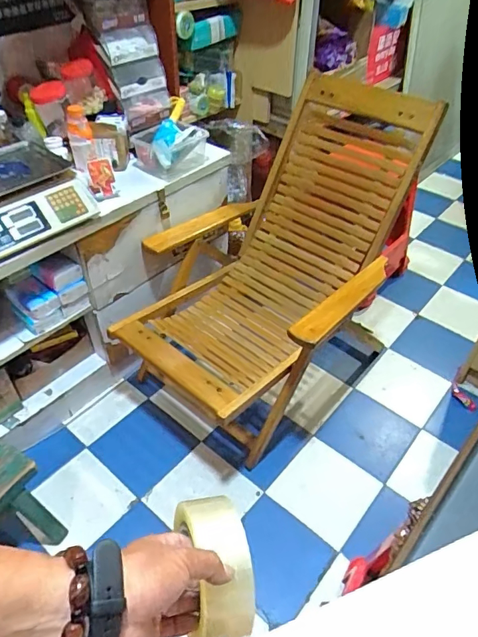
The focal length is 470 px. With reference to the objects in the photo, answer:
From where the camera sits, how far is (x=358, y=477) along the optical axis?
4.465 feet

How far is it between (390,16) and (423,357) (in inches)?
53.94

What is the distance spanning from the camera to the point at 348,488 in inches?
52.96

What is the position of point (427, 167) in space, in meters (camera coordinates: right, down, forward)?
(1.068, -0.857, 2.663)

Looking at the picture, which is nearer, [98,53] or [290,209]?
[98,53]

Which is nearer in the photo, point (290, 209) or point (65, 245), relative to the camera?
point (65, 245)

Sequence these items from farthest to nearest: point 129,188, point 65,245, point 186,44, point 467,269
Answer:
point 467,269
point 186,44
point 129,188
point 65,245

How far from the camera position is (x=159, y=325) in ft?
4.46

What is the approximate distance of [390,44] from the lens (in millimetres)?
1926

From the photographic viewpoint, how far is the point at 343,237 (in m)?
1.52

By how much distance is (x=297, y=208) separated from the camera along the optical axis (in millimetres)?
1573

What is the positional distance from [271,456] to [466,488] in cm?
89.7

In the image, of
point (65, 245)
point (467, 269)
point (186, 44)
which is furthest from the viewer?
point (467, 269)

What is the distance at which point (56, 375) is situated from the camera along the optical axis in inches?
55.76

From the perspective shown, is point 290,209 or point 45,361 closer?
point 45,361

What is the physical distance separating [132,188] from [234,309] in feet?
1.67

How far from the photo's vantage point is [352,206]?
4.946ft

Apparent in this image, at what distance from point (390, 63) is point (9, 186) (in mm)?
1688

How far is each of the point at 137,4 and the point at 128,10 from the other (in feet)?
0.10

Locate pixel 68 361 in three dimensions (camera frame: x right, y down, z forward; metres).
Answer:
(-0.524, 0.131, 1.440)

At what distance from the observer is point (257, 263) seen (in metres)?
1.57

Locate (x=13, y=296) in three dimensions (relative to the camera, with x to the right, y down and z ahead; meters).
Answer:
(-0.589, -0.056, 1.226)

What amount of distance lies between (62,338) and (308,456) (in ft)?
2.66
